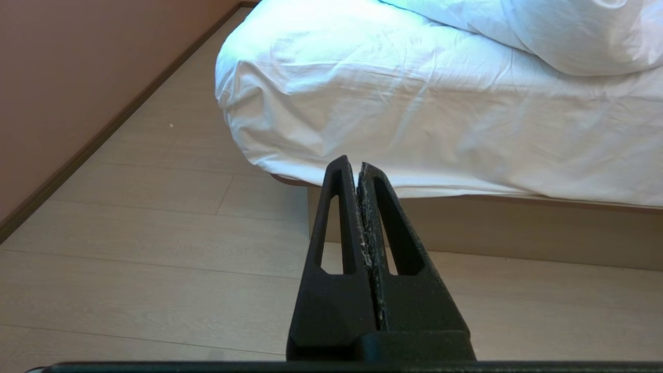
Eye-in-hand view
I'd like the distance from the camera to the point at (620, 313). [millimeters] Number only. 821
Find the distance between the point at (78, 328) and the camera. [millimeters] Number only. 774
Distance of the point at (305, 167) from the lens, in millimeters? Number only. 699
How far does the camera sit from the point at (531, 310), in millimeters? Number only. 824
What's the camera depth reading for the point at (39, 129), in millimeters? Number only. 1020
